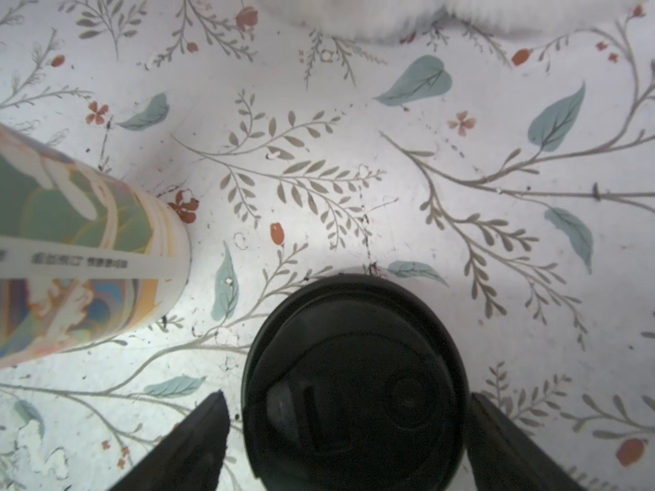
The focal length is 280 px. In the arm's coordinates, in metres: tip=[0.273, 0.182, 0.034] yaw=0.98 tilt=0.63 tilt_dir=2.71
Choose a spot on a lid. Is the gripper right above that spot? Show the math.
Lid: at (355, 352)
Going straight down, the gripper lands at: (350, 408)
Gap right in the image ≈ 0.001 m
Gap up in the image ≈ 0.018 m
Image right, in the arm's axes = (cos(yaw), sin(yaw)) = (cos(0.98), sin(0.98)) = (0.557, 0.830)
Image up, in the arm's axes = (-sin(yaw), cos(yaw)) = (-0.830, 0.557)
Move = gap right × image right + gap up × image up = 0.001 × (0.557, 0.830) + 0.018 × (-0.830, 0.557) = (-0.014, 0.011) m
Goal = tip + move = (0.273, 0.182) + (-0.014, 0.011) = (0.259, 0.193) m
Distance to move = √((-0.014)² + 0.011²) = 0.018 m
Lined up (within 0.02 m)? 0.018 < 0.02, so yes
